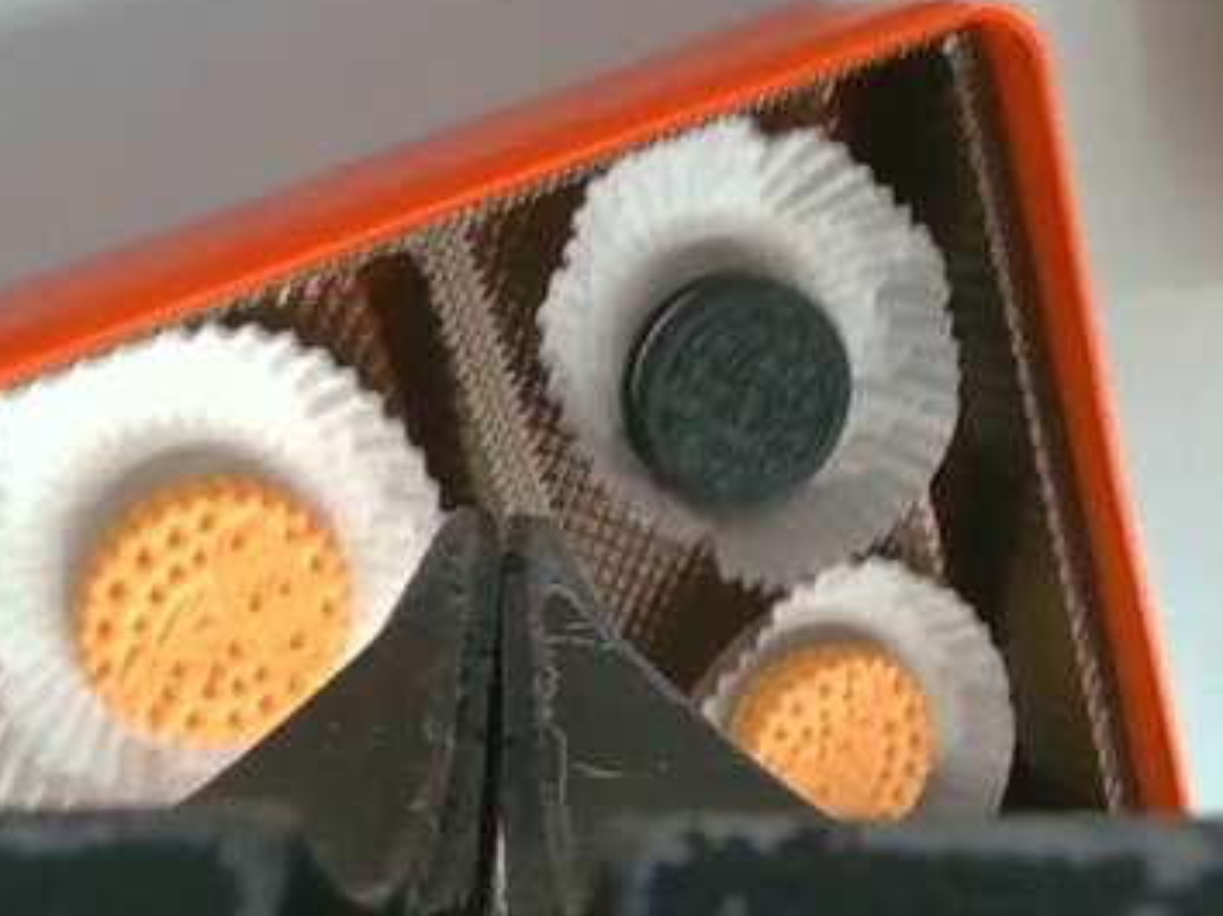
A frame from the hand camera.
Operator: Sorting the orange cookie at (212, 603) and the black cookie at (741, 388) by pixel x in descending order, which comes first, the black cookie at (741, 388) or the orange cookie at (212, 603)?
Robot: the black cookie
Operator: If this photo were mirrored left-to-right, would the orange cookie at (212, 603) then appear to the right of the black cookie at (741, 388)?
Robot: yes
